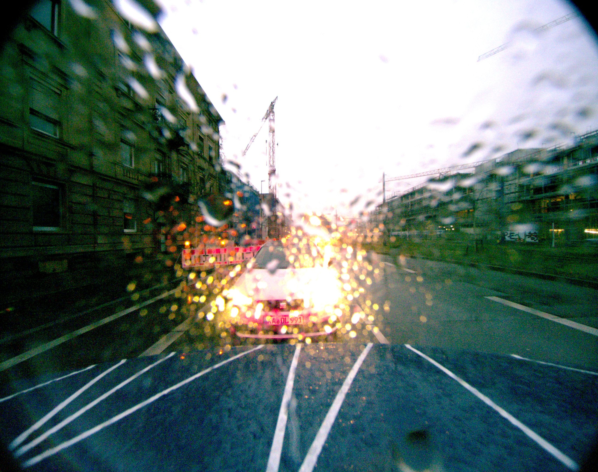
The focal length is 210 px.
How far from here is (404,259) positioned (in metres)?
12.8

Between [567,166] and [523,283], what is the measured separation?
5202 cm

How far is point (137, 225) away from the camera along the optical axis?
1214 cm

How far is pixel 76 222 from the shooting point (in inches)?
347

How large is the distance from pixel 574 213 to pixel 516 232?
7.72m

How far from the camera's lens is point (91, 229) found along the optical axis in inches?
371

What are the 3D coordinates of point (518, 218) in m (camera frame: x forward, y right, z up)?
(44.98, 46.78, 4.18)

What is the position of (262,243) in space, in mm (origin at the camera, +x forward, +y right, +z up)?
(17656, -3199, -473)

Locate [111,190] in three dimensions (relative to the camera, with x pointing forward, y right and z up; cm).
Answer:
(1038, -933, 236)

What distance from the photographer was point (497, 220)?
1970 inches

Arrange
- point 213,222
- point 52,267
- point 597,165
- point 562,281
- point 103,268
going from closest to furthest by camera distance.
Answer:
point 562,281
point 52,267
point 103,268
point 213,222
point 597,165

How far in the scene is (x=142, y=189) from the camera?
39.9 feet

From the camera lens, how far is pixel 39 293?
5.99 meters

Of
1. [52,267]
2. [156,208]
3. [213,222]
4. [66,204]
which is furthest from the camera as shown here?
[213,222]

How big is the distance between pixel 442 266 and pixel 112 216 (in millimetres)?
15832

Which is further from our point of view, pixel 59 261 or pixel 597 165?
pixel 597 165

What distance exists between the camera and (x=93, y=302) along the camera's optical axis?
18.6 feet

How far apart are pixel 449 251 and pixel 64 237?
25339 mm

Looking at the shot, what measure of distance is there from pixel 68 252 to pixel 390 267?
1370cm

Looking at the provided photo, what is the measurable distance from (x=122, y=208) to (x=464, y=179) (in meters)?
80.7

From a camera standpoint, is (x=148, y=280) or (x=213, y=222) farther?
(x=213, y=222)

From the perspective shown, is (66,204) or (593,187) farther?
(593,187)

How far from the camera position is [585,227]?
3300 centimetres
